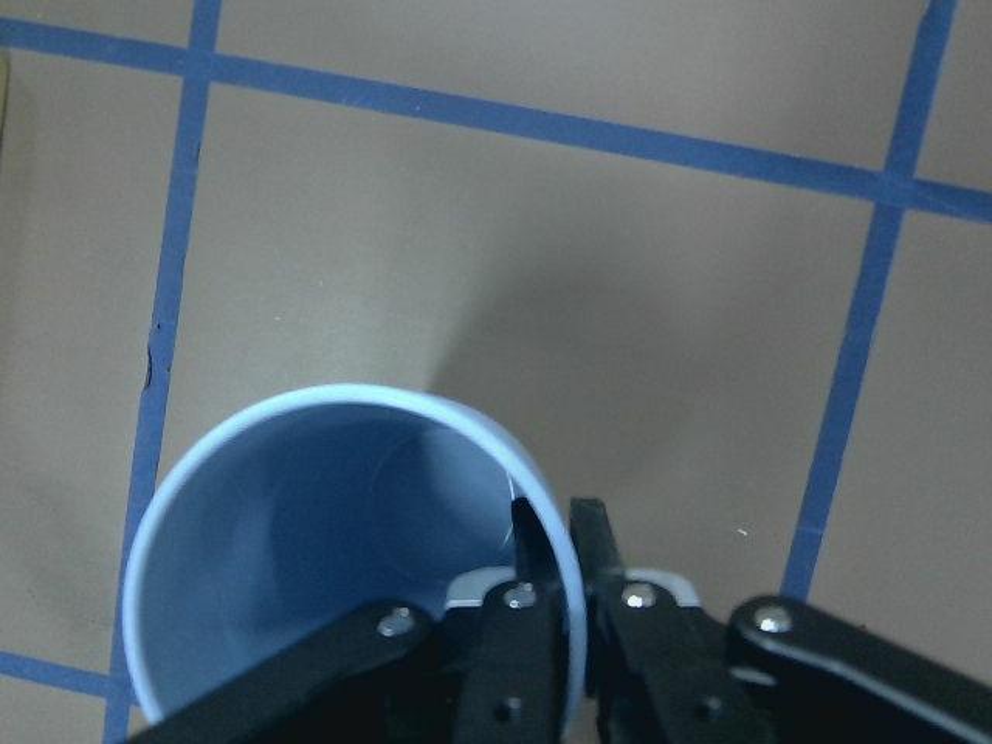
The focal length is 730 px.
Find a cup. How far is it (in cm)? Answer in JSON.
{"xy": [332, 499], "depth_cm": 21.6}
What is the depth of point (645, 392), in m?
0.250
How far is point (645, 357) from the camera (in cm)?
24.9
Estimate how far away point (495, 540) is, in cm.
24.8
